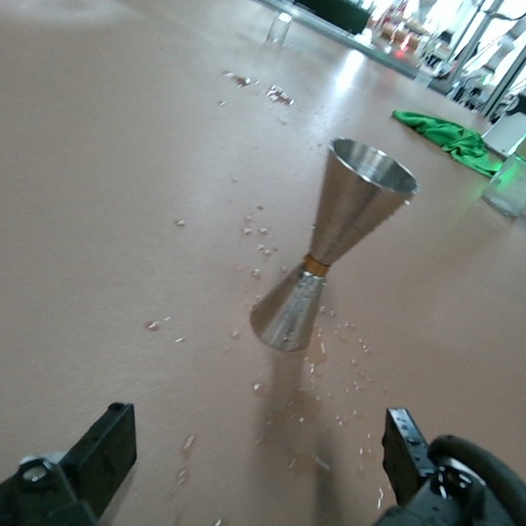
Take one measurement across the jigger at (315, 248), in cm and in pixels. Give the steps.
Physical span ≈ 12.4 cm
Endpoints: (256, 332), (383, 154)
Span in pixels = sqrt((383 - 256)^2 + (332 - 154)^2) = 219 px
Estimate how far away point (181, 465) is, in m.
0.177
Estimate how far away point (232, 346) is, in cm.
23.8
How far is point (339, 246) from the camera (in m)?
0.217
